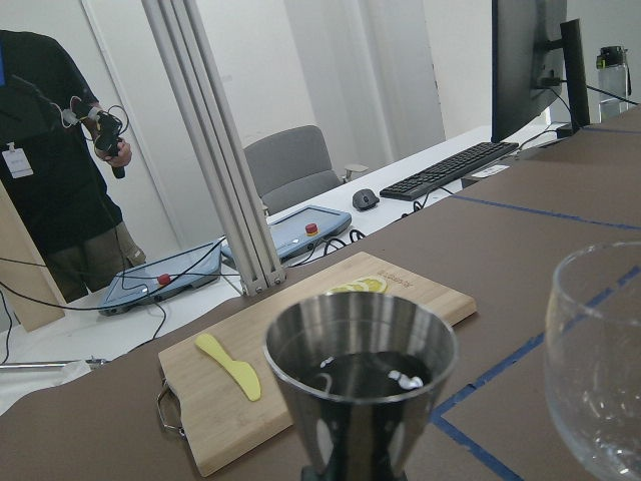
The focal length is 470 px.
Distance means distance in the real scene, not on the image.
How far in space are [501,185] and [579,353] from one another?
740 millimetres

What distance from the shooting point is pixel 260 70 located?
8.624 feet

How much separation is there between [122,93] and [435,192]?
1815 millimetres

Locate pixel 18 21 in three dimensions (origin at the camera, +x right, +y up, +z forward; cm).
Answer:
(-139.0, 101.9, 212.4)

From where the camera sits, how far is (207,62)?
24.20 inches

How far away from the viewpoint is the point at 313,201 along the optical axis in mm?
1466

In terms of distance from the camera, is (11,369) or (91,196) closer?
(11,369)

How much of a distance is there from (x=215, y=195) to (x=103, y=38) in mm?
2068

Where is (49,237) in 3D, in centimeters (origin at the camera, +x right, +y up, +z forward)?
(-84.8, 1.6, 145.3)

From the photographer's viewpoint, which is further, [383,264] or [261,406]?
[383,264]

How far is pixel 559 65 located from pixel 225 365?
45.54 inches

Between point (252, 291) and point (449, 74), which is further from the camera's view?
point (449, 74)

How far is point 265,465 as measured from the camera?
407mm

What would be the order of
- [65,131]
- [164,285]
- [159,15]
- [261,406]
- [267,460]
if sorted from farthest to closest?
[65,131]
[164,285]
[159,15]
[261,406]
[267,460]

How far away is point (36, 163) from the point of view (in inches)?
55.37

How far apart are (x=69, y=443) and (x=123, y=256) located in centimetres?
110.9

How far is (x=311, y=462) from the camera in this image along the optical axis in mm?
195

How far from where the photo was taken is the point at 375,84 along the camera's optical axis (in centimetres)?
256.1

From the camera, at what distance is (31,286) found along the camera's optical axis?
3.682 feet

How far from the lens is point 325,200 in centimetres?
145.2

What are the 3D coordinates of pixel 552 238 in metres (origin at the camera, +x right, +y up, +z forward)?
(0.311, 0.006, 0.627)

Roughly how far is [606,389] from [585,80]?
3.732ft

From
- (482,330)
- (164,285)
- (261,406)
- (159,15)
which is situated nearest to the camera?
(261,406)
